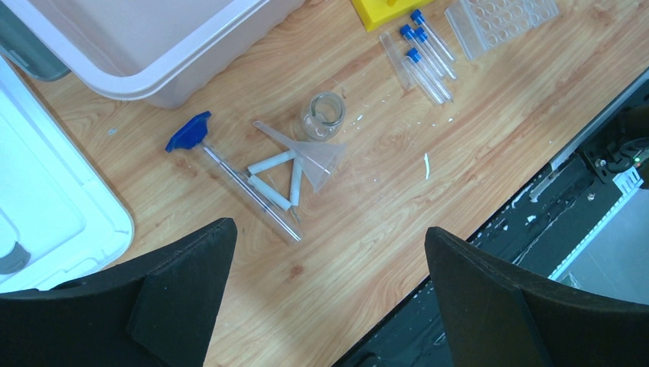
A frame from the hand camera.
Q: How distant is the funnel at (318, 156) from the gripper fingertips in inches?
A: 8.8
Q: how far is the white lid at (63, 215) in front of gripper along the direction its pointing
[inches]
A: 3.9
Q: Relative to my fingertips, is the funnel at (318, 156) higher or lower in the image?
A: higher
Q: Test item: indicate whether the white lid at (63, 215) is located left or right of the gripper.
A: left
